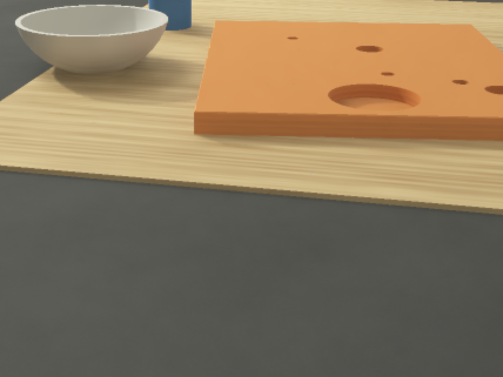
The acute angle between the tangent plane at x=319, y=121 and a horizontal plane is 89 deg.
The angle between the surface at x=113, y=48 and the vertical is 28 deg.
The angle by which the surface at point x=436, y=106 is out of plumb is 90 deg.
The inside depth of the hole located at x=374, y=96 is 7mm.
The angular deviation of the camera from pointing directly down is 67 deg.
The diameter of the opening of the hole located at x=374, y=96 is 45mm.
